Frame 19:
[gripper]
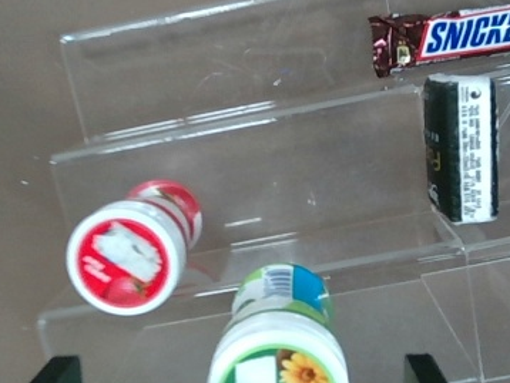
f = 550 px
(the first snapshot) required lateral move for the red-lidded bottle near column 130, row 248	left
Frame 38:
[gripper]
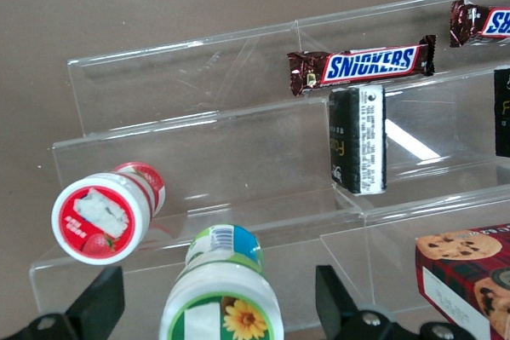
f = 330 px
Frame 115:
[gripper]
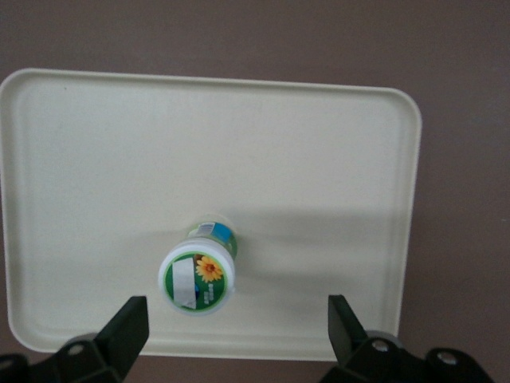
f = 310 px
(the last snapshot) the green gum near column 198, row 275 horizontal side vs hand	left
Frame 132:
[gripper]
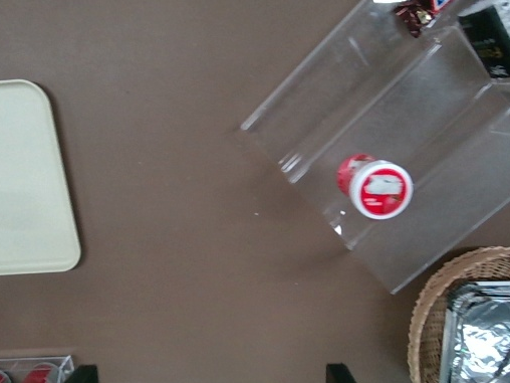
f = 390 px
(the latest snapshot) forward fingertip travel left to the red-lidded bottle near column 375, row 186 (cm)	21.4
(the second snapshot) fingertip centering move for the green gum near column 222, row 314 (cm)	right by 0.2 and down by 1.0
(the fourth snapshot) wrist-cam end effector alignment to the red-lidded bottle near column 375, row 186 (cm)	right by 13.5 and up by 7.0
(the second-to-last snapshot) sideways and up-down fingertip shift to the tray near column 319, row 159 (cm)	right by 6.6 and up by 6.6
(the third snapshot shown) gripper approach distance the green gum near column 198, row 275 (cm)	5.2
